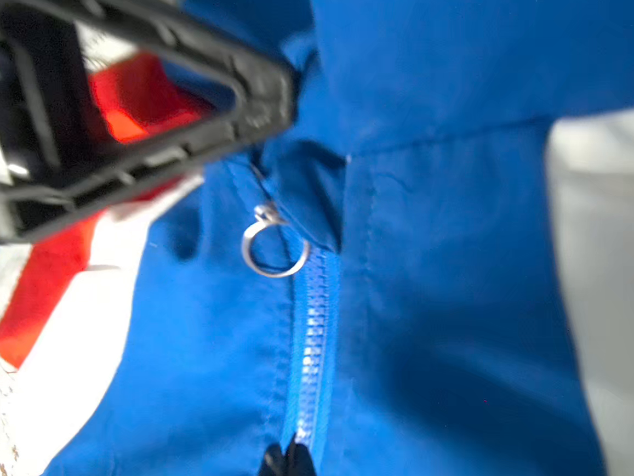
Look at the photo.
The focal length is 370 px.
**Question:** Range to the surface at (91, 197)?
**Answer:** Roughly 3.4 inches.

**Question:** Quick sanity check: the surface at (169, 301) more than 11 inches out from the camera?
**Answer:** no

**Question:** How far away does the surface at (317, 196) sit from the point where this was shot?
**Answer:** Somewhere near 4.3 inches.

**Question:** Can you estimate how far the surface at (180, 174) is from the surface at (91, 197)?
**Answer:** I'd say 0.8 inches.

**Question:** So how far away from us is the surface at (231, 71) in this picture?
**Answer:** Roughly 3.3 inches from the viewpoint.

